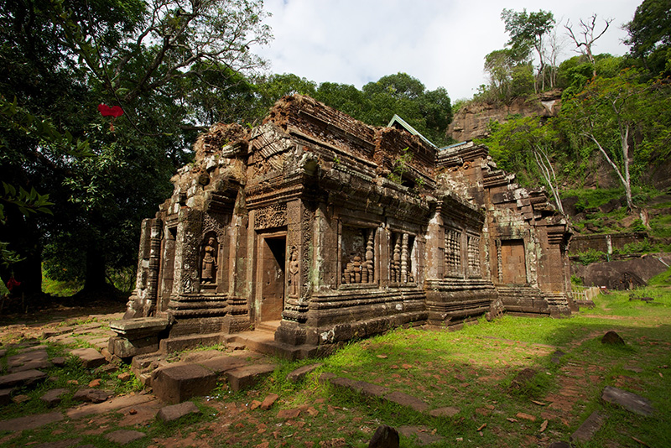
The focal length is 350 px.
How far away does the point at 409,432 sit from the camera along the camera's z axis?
3273 mm

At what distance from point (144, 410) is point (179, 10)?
13.4 m

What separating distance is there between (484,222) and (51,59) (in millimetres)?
15504

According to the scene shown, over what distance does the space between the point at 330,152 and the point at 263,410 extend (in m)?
5.59

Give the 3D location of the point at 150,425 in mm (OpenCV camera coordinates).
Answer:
(-2049, 2235, 3867)

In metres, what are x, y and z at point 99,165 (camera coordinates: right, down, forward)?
(-7.68, -1.90, 11.36)

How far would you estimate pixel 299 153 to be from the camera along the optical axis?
6.32m

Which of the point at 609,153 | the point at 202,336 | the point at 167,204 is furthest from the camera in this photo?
the point at 609,153

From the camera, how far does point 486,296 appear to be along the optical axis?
1062 cm

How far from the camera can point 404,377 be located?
15.7 feet

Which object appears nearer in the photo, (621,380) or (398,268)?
(621,380)

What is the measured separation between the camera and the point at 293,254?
624 cm

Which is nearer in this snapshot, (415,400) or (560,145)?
(415,400)

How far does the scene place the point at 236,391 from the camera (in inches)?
181

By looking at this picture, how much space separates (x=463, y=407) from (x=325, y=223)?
3643mm

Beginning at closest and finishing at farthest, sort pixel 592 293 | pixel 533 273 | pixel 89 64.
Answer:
pixel 89 64 → pixel 533 273 → pixel 592 293

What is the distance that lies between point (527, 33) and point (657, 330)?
43943mm

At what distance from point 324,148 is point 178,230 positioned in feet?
12.5

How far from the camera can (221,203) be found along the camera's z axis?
727 cm

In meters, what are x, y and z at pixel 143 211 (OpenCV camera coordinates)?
(-8.06, -0.51, 14.62)

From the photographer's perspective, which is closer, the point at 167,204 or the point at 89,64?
the point at 89,64

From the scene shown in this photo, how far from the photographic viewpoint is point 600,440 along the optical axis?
3031 mm

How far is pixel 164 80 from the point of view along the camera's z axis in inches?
623
